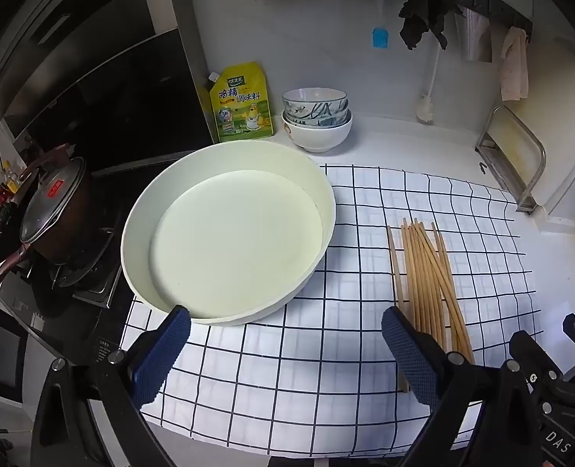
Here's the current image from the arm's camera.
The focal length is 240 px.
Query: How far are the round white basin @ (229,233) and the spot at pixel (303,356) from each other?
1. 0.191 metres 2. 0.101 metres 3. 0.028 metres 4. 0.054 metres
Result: 1
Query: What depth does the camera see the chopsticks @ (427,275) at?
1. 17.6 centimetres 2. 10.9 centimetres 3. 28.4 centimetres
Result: 3
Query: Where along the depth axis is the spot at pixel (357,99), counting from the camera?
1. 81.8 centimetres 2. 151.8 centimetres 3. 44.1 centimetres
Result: 3
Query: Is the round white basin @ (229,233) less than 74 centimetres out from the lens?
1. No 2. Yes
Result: 2
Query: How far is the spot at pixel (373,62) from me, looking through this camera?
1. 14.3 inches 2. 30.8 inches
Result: 1
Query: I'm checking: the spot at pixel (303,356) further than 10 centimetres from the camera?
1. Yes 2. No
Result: 1
